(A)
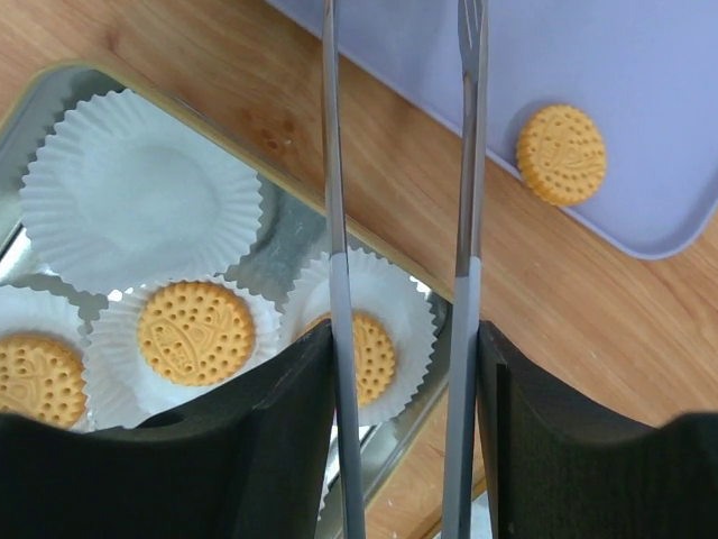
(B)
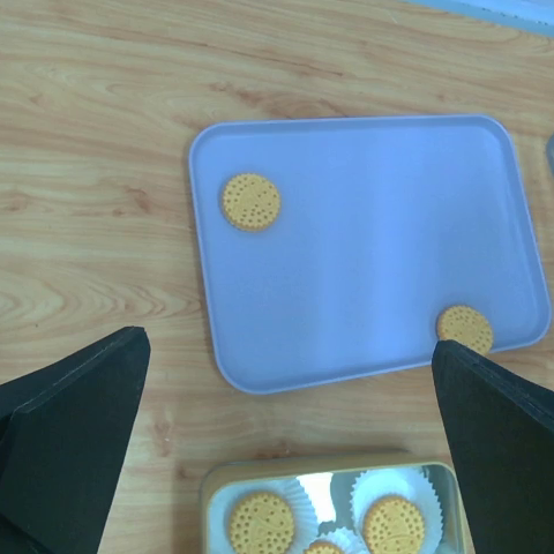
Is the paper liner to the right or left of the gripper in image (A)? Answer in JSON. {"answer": "left"}
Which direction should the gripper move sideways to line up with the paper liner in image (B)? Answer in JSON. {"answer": "right"}
